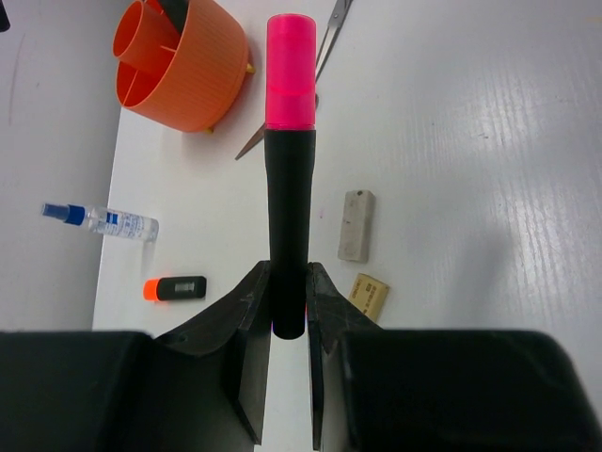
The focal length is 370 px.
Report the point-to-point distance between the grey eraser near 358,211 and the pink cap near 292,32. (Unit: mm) 185 millimeters
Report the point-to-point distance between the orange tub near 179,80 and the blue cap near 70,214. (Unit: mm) 198 millimeters
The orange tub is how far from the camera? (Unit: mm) 353 millimeters
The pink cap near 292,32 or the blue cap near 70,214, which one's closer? the pink cap
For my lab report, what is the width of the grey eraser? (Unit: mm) 22 millimeters
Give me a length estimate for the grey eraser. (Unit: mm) 53 millimeters
